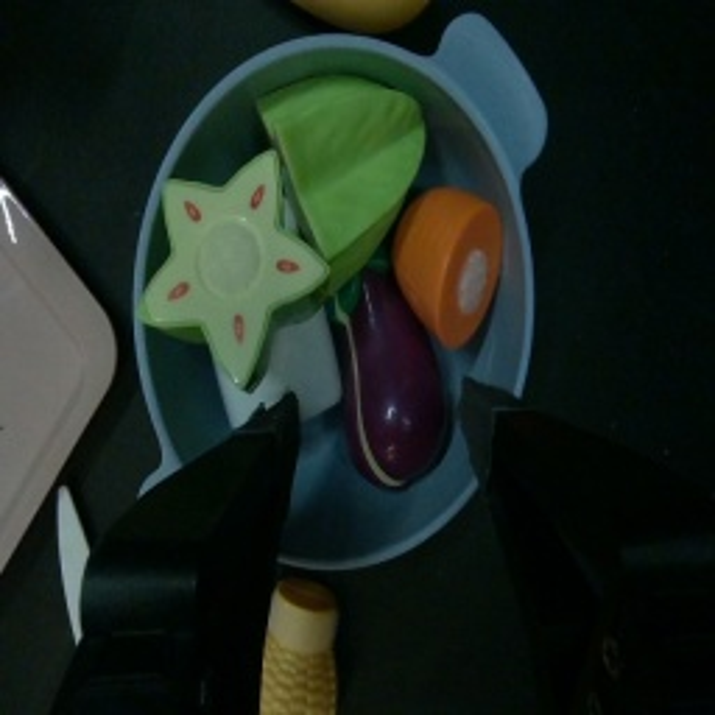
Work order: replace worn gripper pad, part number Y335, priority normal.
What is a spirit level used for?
It is used to check whether a surface is level or upright.
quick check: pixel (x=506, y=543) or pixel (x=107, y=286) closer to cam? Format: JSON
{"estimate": "pixel (x=506, y=543)"}
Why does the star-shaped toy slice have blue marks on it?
The marks on the star-shaped slice are red, not blue.
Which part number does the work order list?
Y335
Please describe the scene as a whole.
A blue oval container with toy produce in it sits on a dark surface, with the dark gripper fingers reaching in from the bottom. Other items lie around it, including a pale tray at the left and a yellow corn-like toy below.
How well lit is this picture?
Dim, with dark surroundings
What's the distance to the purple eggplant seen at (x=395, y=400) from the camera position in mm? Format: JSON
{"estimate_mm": 159}
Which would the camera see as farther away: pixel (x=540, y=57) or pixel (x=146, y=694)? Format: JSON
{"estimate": "pixel (x=540, y=57)"}
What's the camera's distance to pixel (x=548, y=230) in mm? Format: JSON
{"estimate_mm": 193}
